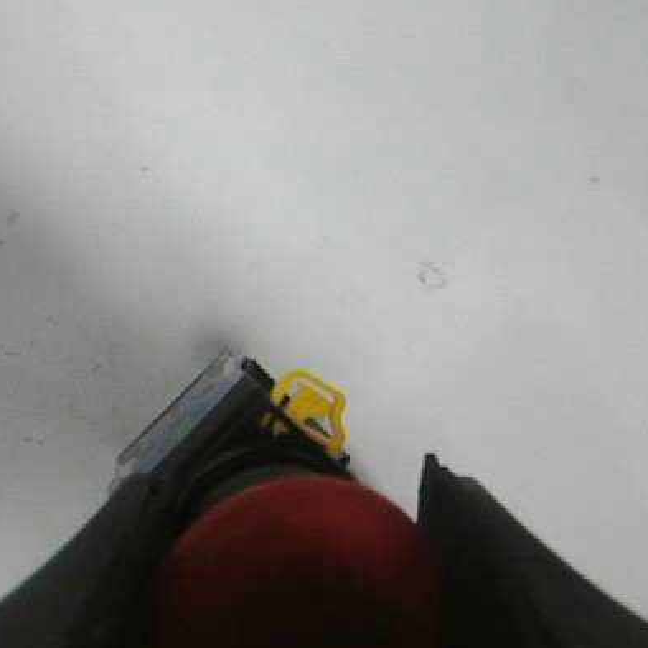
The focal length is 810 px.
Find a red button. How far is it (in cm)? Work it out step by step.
Position in the image: (299, 594)
Edges: (155, 624), (437, 624)
Span in the image = 437 - 155 = 282 px
Actual span ≈ 3.6 cm
Depth = focal length · actual span / span in the image = 810 · 3.6 / 282 = 10.3 cm
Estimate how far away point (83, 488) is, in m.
0.191
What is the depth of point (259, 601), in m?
0.098
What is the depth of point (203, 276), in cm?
19.0
